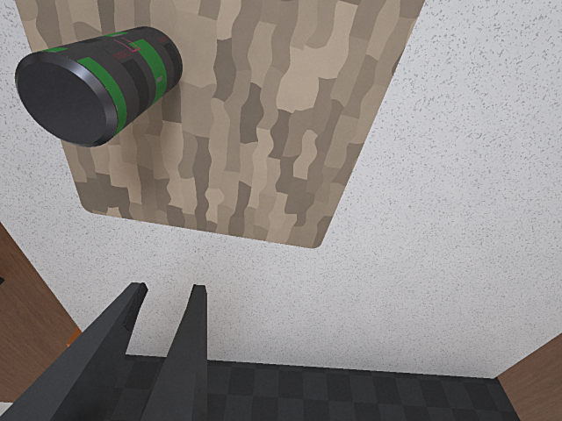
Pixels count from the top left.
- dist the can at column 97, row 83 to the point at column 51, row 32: 17.2 cm
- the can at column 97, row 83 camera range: 14.8 cm
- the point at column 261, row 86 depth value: 27.0 cm
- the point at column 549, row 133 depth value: 29.4 cm
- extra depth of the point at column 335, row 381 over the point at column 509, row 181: 32.6 cm
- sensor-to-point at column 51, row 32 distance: 24.6 cm
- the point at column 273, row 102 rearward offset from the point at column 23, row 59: 13.8 cm
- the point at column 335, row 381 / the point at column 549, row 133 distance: 63.6 cm
